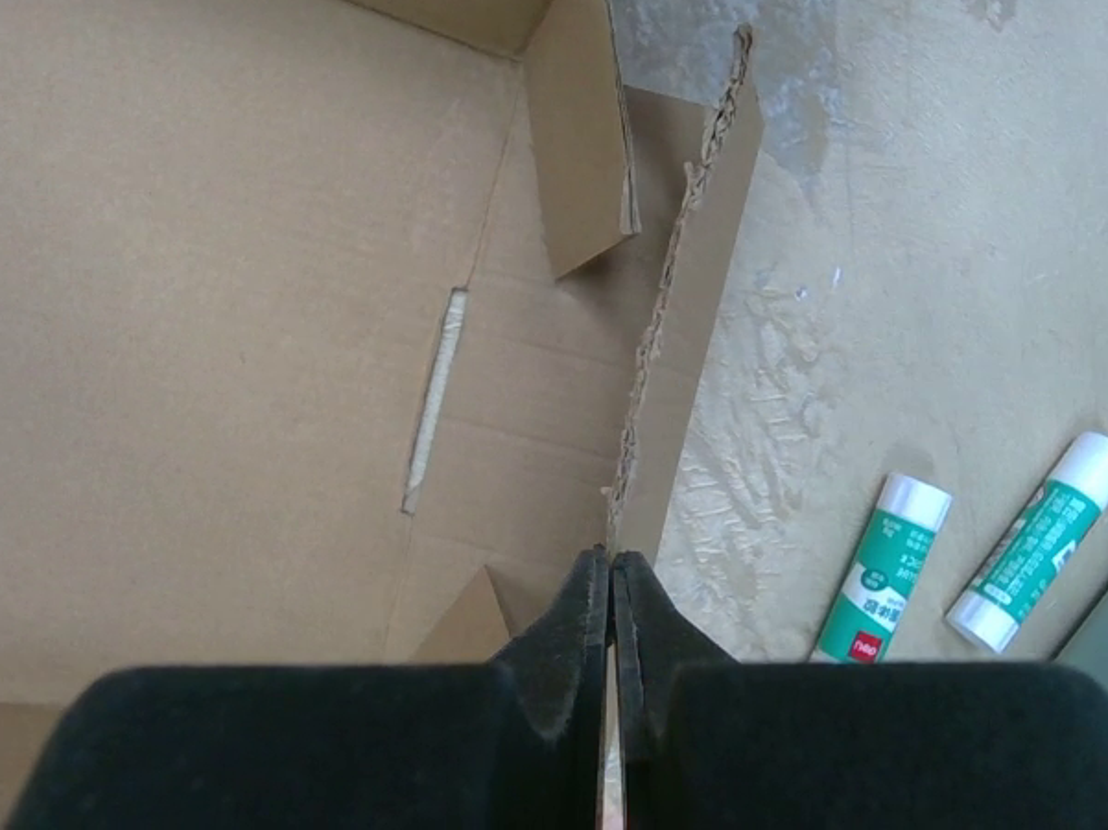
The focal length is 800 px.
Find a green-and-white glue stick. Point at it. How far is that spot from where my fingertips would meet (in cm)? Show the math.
Where the fingertips would meet: pixel (613, 540), depth ≈ 14.8 cm
Green-and-white glue stick: pixel (915, 506), depth ≈ 24.1 cm
Forward = object depth - fingertip depth = 24.1 - 14.8 = 9.3 cm
Right of the fingertips ≈ 9.0 cm
Down from the fingertips ≈ 0.6 cm
Straight-line distance = sqrt(forward^2 + right^2 + down^2) = sqrt(9.3^2 + 9.0^2 + 0.6^2) = 13.0 cm
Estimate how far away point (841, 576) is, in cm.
25.5
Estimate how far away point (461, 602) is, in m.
0.21
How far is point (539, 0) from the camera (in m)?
0.18
